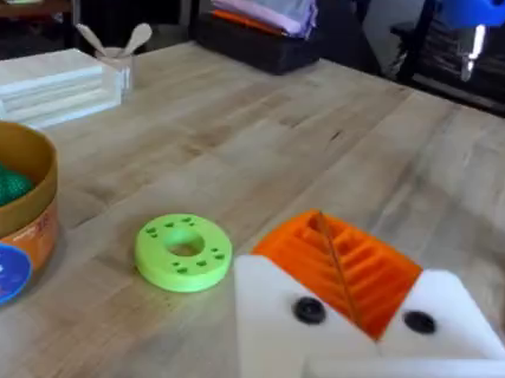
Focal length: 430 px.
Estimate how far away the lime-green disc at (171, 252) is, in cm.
38.1
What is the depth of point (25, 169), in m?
0.379
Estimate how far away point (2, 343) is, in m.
0.311
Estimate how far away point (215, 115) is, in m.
0.664
